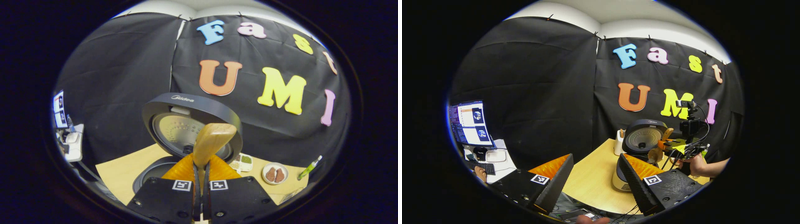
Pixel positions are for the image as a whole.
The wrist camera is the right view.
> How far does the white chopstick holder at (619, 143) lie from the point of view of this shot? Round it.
Around 68 centimeters.
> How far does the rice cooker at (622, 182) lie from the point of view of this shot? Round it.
Around 31 centimeters.
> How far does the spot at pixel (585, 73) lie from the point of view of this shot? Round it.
Around 90 centimeters.
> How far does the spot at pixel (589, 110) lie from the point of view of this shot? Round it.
Around 104 centimeters.
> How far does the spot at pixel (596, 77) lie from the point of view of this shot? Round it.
Around 103 centimeters.
